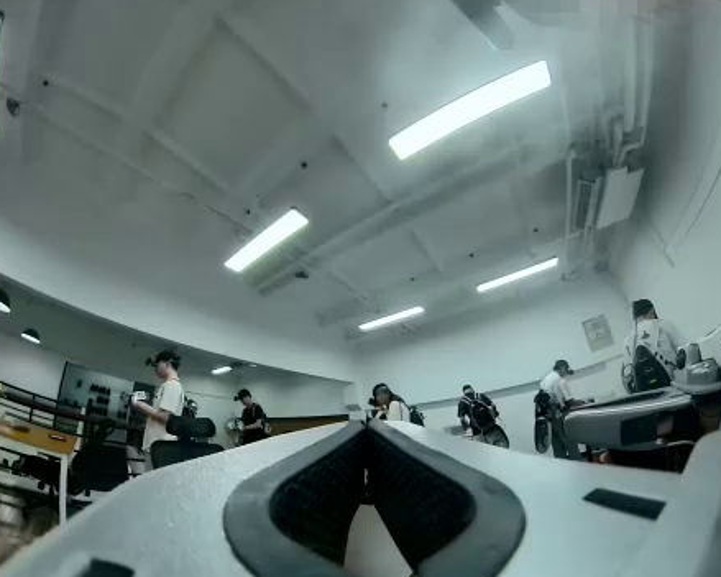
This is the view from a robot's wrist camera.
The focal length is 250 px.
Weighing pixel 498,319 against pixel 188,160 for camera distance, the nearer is pixel 188,160.
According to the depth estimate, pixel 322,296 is 470 cm from the camera.
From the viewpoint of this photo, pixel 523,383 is 367 cm away.
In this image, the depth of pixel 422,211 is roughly 283 cm.
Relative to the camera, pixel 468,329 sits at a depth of 455 cm.
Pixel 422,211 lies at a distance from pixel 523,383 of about 338 cm.
